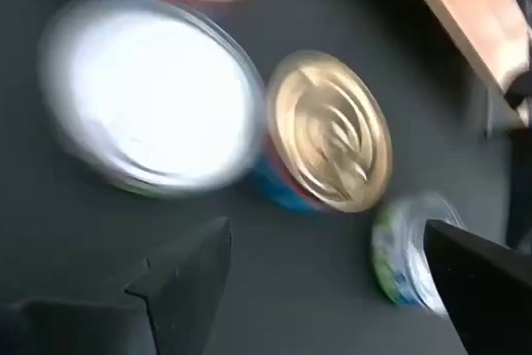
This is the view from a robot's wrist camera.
1. What is the fingertip distance to the gold-topped tin near (330, 132) (m)? A rough figure will do. Just the number.
0.07
